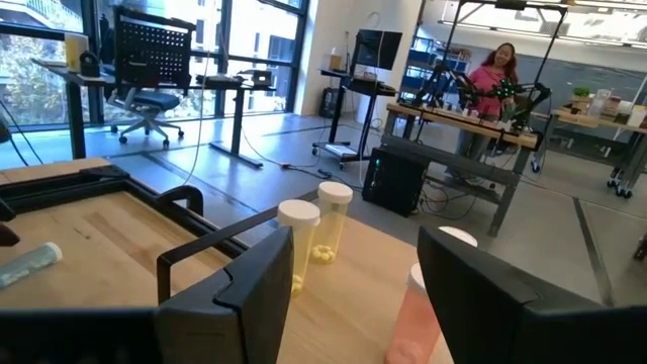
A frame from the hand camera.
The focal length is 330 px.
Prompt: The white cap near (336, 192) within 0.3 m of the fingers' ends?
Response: Yes.

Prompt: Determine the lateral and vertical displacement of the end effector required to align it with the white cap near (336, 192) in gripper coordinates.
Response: 0.006 m left; 0.039 m down.

